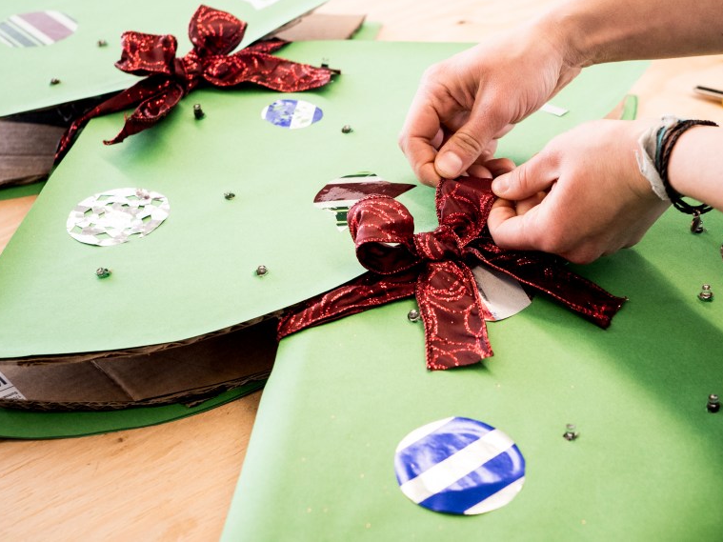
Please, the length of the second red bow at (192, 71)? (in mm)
It comes to about 214 mm.
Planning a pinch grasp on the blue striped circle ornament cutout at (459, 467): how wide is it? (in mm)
roughly 70 mm
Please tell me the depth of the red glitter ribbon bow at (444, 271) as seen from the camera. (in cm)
Its depth is about 74.4 cm.
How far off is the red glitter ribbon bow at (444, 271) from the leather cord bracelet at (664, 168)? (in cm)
Looks like 15.5 cm.
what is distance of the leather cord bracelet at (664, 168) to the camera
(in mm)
Approximately 671 mm.
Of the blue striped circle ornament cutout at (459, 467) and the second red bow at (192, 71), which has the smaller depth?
I'd say the blue striped circle ornament cutout.
